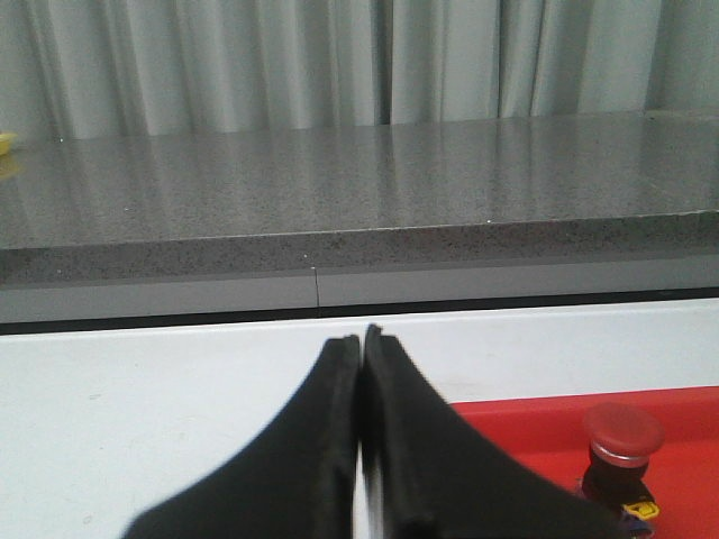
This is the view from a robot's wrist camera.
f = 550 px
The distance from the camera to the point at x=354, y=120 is 105.4 centimetres.
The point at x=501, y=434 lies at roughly 37.9 centimetres from the camera.
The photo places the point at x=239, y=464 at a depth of 7.0 centimetres.
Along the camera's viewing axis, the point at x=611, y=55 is 100.1 centimetres out.
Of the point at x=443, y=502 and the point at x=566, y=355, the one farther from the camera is the point at x=566, y=355.
